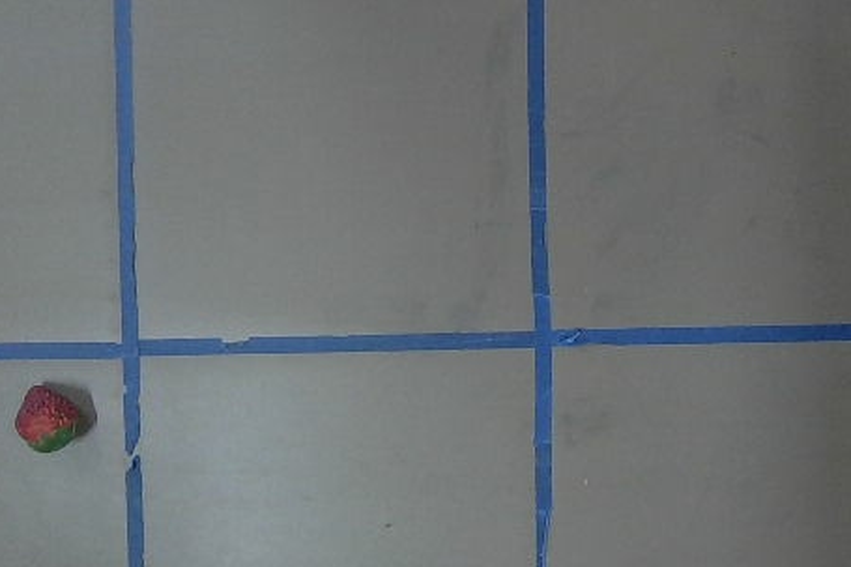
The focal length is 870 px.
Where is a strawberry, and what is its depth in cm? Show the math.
Pixel: (49, 420)
Edge pixels: (21, 406), (72, 437)
Span in pixels = sqrt((72 - 21)^2 + (437 - 406)^2) = 60 px
Real span ≈ 3.3 cm
Distance = focal length * real span / span in pixels = 870 * 3.3 / 60 = 47.9 cm
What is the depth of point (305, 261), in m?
0.510
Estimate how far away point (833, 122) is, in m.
0.503
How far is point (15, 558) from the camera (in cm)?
51.7
